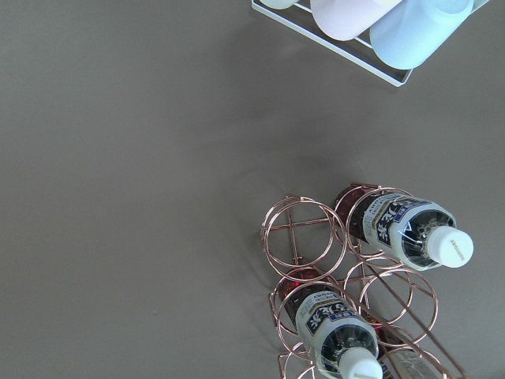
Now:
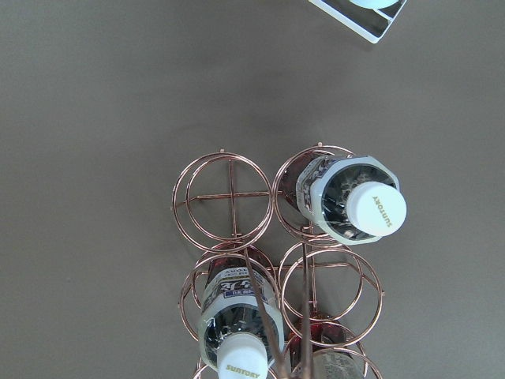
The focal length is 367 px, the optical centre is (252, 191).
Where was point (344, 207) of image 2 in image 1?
[422, 245]
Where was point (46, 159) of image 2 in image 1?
[125, 210]
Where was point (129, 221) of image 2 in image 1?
[204, 257]
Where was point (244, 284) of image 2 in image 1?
[339, 307]
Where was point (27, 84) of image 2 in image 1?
[101, 147]
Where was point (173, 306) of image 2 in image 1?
[248, 324]
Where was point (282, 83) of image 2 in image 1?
[325, 126]
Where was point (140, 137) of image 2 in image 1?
[207, 184]
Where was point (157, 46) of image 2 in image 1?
[215, 104]
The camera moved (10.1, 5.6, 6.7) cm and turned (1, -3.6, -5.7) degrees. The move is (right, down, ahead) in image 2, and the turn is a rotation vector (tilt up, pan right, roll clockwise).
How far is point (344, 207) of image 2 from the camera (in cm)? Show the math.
Same point in image 1: (422, 245)
Lens distortion: small
With the camera's turn undone = (422, 245) rotated by (-1, 3.6, 5.7) degrees = (445, 272)
Parallax in x = 445 - 344 = 101 px
Pixels from centre = 445 - 252 = 193 px
Depth = (focal length * move right - pixels from centre * move ahead) / parallax = (367 * 10.1 - 193 * 6.7) / 101 = (3706.7 - 1293.1) / 101 = 2413.6 / 101 = 23.9 cm
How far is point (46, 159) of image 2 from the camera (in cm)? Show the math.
Same point in image 1: (125, 210)
Lens distortion: small
With the camera's turn undone = (125, 210) rotated by (-1, 3.6, 5.7) degrees = (149, 205)
Parallax in x = 149 - 46 = 103 px
Pixels from centre = 149 - 252 = -103 px
Depth = (focal length * move right - pixels from centre * move ahead) / parallax = (367 * 10.1 - (-103) * 6.7) / 103 = (3706.7 - (-690.1)) / 103 = 4396.8 / 103 = 42.7 cm
